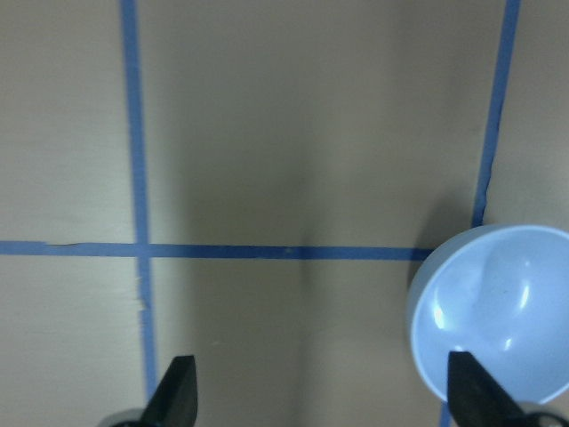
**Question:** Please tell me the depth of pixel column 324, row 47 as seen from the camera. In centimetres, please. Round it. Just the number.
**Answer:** 26

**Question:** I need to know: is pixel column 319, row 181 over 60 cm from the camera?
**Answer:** No

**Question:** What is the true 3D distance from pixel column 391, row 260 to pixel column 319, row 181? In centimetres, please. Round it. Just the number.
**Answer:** 8

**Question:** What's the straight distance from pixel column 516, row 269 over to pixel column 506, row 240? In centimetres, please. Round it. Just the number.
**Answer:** 3

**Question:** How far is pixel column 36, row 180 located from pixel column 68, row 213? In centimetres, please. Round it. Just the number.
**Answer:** 3

